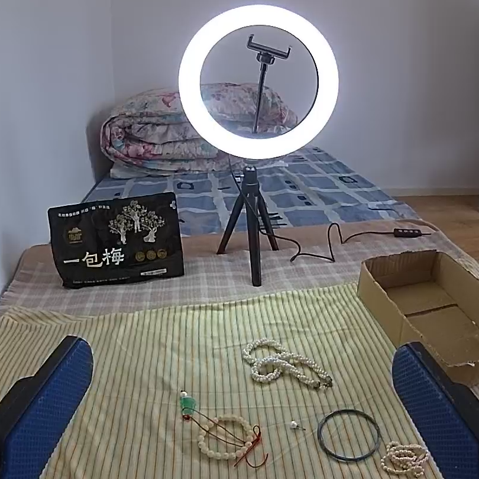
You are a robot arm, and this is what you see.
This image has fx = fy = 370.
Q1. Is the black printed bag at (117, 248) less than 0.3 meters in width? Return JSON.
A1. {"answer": true}

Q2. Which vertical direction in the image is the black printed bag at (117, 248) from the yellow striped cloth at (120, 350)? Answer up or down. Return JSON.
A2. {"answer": "up"}

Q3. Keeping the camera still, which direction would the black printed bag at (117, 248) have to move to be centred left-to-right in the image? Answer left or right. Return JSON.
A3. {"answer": "right"}

